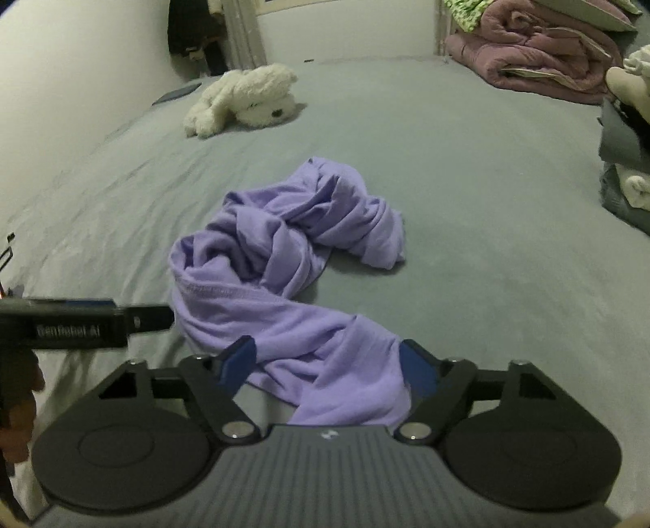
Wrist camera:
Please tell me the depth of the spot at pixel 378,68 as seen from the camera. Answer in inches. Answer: 33.5 inches
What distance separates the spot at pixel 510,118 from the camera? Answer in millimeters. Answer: 433 millimeters
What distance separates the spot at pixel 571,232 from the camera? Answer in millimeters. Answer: 218 millimeters
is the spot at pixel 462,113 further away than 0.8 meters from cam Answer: no
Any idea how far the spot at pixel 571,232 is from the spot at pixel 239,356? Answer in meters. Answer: 0.296 meters
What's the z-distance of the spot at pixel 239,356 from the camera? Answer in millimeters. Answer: 106 millimeters
